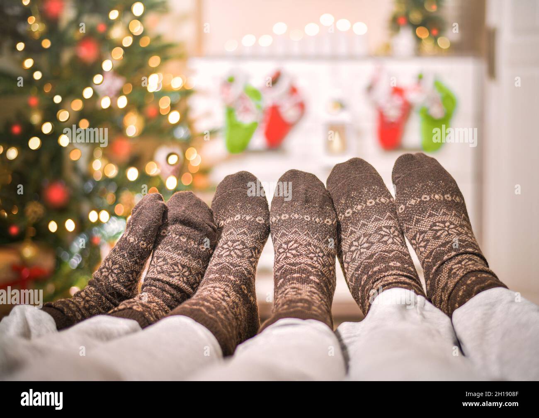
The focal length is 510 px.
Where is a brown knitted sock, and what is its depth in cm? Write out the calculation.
Pixel: (233, 265)
Edge pixels: (223, 353), (246, 171)
Apparent size = sqrt((246 - 223)**2 + (353 - 171)**2) = 183 px
Real size ~ 27.0 cm
Distance = focal length * real size / apparent size = 510 * 27.0 / 183 = 75.2 cm
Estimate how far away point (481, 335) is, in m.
0.557
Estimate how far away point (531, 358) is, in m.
0.487
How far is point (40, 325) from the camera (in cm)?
58.5
